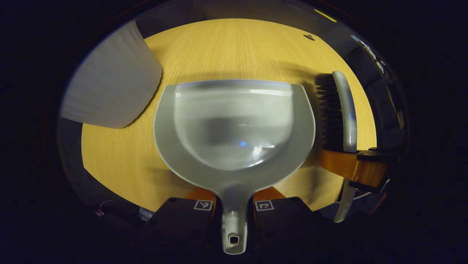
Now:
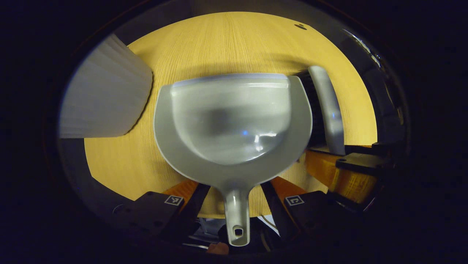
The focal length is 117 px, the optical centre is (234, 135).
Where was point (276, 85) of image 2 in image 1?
[281, 93]
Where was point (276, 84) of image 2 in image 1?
[281, 92]
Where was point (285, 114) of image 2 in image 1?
[291, 120]
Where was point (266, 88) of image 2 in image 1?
[273, 94]
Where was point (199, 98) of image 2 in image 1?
[206, 98]
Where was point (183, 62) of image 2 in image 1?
[194, 62]
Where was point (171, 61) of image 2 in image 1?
[182, 61]
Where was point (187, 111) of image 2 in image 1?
[192, 109]
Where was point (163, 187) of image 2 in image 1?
[156, 187]
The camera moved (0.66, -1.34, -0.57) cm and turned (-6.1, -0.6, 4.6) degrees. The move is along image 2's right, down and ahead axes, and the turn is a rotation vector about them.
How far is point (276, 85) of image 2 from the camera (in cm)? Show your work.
In image 1: (281, 93)
Lens distortion: too large to triangulate
Estimated depth ~ 15.0 cm
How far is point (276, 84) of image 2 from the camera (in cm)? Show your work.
In image 1: (281, 92)
Lens distortion: too large to triangulate
Estimated depth ~ 14.9 cm
